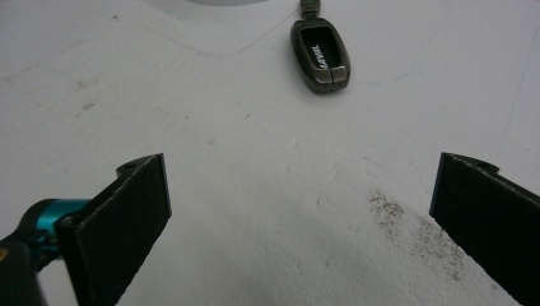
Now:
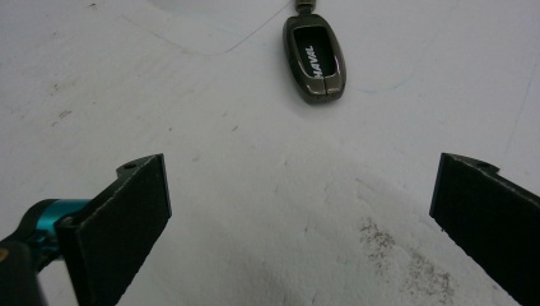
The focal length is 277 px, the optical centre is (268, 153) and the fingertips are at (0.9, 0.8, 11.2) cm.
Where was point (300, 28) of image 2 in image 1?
[306, 29]
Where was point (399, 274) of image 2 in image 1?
[409, 240]
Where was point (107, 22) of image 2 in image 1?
[128, 30]
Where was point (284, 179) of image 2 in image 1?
[295, 158]
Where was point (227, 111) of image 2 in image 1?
[240, 101]
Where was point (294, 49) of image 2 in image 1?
[302, 45]
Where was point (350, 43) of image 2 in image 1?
[354, 43]
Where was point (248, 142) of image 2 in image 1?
[261, 127]
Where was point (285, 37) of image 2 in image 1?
[293, 38]
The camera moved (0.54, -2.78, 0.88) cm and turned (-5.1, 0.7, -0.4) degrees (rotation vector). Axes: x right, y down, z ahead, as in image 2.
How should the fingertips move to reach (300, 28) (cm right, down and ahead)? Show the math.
Match in image 1: (306, 29)
Lens distortion: small
Without the rotation = (306, 29) rotated by (5.1, -0.7, 0.4) degrees = (305, -1)
Shift in y = -1 - 28 = -29 px
Pixels from centre = -1 - 153 = -154 px
Depth = (focal length · move down - pixels from centre · move ahead) / shift = (277 · (-2.78) - (-154) · 0.88) / (-29) = (-770.06 - (-135.52)) / (-29) = -634.54 / (-29) = 21.9 cm
Right of the camera = (x - centre x) · depth / focal length = (300 - 268) · 21.9 / 277 = 2.5 cm
Down from the camera = (y - centre y) · depth / focal length = (28 - 153) · 21.9 / 277 = -9.9 cm
Offset = (right, down, depth) - fingertips = (2.5, -9.9, 21.9) - (0.9, 0.8, 11.2) = (1.6, -10.7, 10.7) cm
Between the fingers? no
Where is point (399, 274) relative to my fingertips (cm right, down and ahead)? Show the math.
Match in image 1: (409, 240)
Lens distortion: small
Without the rotation = (409, 240) rotated by (5.1, -0.7, 0.4) degrees = (401, 214)
Shift in y = 214 - 274 = -60 px
Pixels from centre = 214 - 153 = 61 px
Depth = (focal length · move down - pixels from centre · move ahead) / shift = (277 · (-2.78) - 61 · 0.88) / (-60) = (-770.06 - 53.68) / (-60) = -823.74 / (-60) = 13.7 cm
Right of the camera = (x - centre x) · depth / focal length = (399 - 268) · 13.7 / 277 = 6.5 cm
Down from the camera = (y - centre y) · depth / focal length = (274 - 153) · 13.7 / 277 = 6.0 cm
Offset = (right, down, depth) - fingertips = (6.5, 6.0, 13.7) - (0.9, 0.8, 11.2) = (5.6, 5.2, 2.5) cm
Between the fingers? no
